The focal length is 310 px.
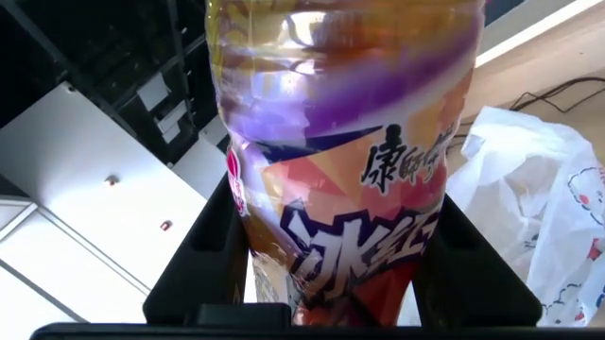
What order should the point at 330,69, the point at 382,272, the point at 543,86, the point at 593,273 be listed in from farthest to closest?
1. the point at 543,86
2. the point at 593,273
3. the point at 382,272
4. the point at 330,69

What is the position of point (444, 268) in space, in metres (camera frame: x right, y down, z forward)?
(0.035, 0.024, 0.074)

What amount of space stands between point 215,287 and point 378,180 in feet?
0.143

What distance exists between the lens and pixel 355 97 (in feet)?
0.194

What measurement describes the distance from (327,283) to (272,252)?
17mm

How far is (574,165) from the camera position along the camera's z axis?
346mm

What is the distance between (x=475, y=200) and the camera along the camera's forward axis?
19.79 inches

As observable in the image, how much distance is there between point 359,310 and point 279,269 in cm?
2.6

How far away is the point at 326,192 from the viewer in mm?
68

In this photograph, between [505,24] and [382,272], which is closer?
[382,272]

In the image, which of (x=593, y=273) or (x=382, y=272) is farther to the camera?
(x=593, y=273)

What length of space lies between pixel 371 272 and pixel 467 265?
0.90 inches

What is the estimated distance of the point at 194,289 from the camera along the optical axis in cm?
6.8

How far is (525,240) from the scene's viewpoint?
1.381 ft

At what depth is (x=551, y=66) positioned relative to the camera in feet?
1.959

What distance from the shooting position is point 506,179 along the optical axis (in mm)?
494

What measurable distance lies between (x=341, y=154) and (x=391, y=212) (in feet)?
0.067

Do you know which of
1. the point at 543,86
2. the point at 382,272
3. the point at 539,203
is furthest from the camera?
the point at 543,86

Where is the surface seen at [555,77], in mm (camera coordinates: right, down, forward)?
(508, -186, 609)

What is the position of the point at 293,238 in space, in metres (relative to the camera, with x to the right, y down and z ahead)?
(-0.002, 0.017, 0.076)

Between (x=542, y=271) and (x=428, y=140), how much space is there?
0.345 m

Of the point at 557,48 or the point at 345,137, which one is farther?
the point at 557,48

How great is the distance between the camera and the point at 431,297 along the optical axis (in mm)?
81
